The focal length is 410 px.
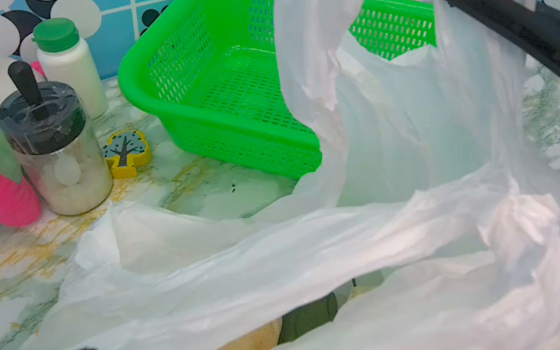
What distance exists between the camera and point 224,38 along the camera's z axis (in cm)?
57.5

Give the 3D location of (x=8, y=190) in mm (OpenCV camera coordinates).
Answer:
(-244, 11, 380)

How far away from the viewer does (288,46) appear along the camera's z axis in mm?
152

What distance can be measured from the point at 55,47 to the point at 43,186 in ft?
0.452

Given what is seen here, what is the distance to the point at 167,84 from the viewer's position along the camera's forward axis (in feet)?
1.524

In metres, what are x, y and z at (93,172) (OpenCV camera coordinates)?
(-0.179, -0.004, 0.403)

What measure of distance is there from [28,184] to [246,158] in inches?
8.28

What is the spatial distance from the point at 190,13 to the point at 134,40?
11.5cm

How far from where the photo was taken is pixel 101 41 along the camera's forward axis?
541 millimetres

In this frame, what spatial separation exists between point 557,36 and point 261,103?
0.419 metres

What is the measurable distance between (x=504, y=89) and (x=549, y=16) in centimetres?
2.7

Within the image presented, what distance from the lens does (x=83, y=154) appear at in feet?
1.249

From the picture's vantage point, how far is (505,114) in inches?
5.89

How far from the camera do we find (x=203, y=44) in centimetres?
53.9

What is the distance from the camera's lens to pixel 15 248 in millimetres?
398

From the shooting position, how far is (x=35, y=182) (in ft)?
1.271

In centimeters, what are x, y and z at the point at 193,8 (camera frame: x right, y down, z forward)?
(-10.6, -19.8, 50.3)

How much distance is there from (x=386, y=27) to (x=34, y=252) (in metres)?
0.460
